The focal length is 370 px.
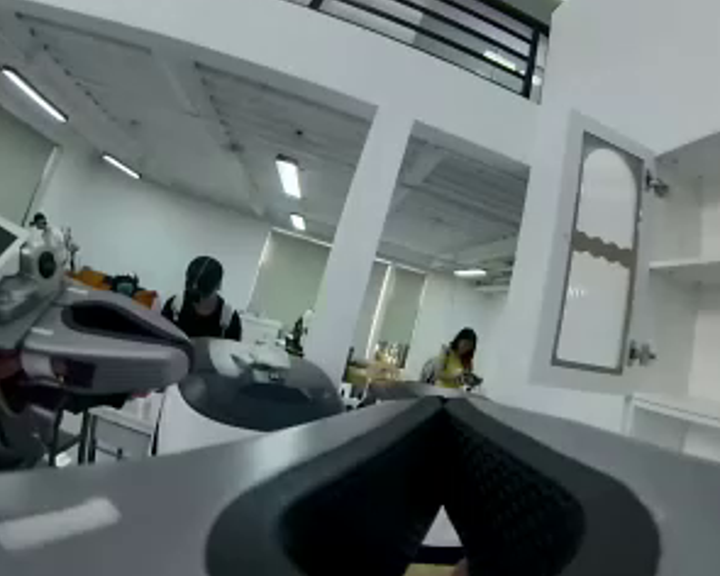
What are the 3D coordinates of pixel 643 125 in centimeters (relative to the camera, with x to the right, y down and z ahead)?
(105.0, -59.0, 103.0)

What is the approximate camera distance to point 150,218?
5937 mm

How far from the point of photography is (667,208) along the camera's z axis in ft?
2.408

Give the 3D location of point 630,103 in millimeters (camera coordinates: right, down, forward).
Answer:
(1079, -728, 1105)

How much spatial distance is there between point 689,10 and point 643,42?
10.24 inches

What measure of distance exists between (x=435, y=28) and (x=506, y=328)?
2007 millimetres

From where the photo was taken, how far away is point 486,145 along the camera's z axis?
1.847 m

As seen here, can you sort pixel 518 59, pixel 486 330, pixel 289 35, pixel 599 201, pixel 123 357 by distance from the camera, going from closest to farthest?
1. pixel 123 357
2. pixel 599 201
3. pixel 289 35
4. pixel 518 59
5. pixel 486 330

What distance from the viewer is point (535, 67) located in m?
2.056

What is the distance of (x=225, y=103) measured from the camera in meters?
2.798

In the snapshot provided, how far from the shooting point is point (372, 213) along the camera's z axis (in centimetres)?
176.7

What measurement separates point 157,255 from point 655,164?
263.96 inches

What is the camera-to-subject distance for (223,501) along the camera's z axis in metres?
0.058

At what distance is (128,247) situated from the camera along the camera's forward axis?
5.938m

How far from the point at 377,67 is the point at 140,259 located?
5683mm

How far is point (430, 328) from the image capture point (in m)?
6.040

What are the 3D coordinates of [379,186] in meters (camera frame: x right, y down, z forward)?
(0.086, -0.494, 1.768)

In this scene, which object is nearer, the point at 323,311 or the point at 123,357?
the point at 123,357

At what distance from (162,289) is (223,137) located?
3.623m

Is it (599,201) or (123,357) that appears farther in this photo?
(599,201)

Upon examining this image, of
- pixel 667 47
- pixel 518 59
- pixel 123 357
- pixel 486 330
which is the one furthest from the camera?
pixel 486 330

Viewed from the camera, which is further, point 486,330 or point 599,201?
point 486,330

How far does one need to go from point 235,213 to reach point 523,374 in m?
5.547
